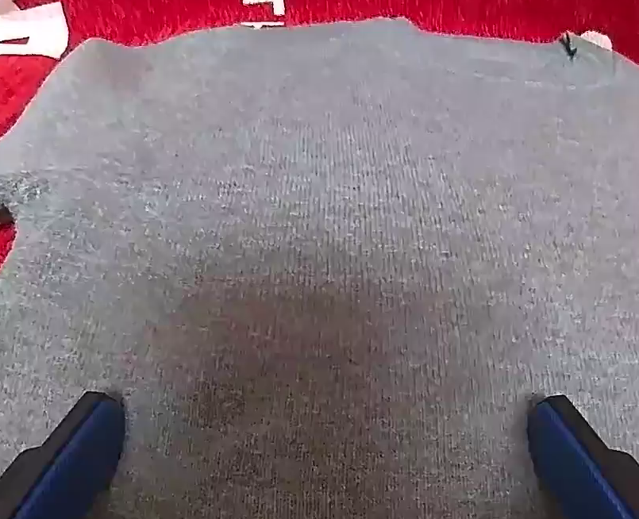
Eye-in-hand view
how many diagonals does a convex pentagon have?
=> A convex pentagon has five diagonals.
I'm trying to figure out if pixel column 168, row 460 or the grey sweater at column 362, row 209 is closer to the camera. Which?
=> pixel column 168, row 460
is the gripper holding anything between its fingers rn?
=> nothing gripped, fingers look open
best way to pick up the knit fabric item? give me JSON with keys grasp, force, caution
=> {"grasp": "pinch a fold of the fabric near an edge", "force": "light to moderate", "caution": "avoid grabbing the cloth underneath or snagging the knit"}
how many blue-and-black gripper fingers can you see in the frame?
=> There are two gripper fingers visible.
